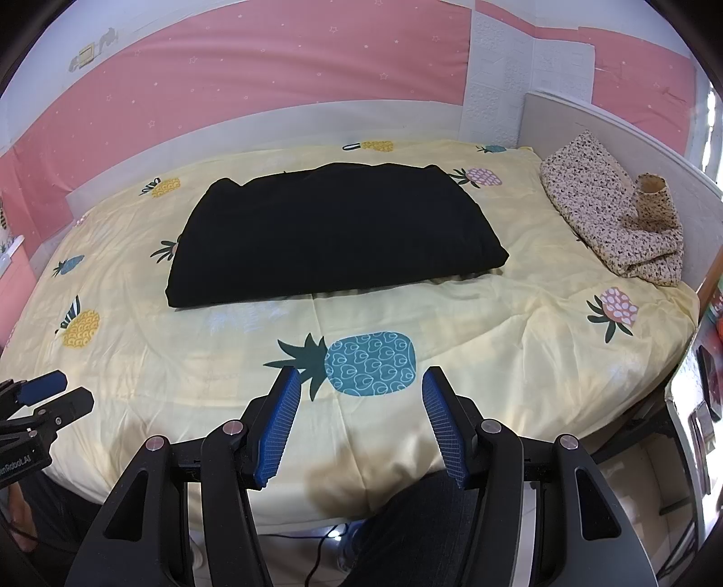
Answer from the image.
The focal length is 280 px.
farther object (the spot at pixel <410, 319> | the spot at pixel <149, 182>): spot at pixel <149, 182>
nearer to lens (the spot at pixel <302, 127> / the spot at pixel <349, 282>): spot at pixel <349, 282>
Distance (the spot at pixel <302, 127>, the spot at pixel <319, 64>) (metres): 0.24
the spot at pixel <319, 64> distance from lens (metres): 0.65
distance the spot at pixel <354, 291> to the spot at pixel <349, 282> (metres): 0.02
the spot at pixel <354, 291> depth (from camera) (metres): 0.40
